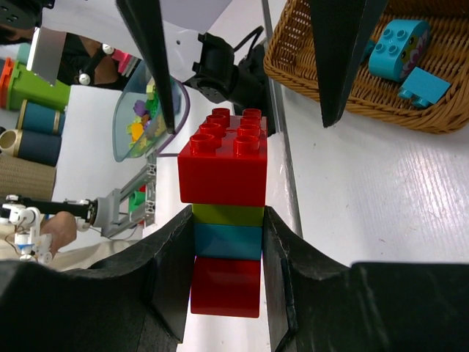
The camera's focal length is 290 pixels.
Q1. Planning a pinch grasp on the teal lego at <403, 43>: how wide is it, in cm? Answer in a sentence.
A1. In reality, the teal lego at <403, 43> is 4.8 cm wide.

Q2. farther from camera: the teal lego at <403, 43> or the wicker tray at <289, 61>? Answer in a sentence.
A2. Ranking the teal lego at <403, 43> and the wicker tray at <289, 61> by depth, the farther comes out as the wicker tray.

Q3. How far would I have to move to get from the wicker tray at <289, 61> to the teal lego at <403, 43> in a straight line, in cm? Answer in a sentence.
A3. Going straight from the wicker tray at <289, 61> to the teal lego at <403, 43> covers 19.3 cm.

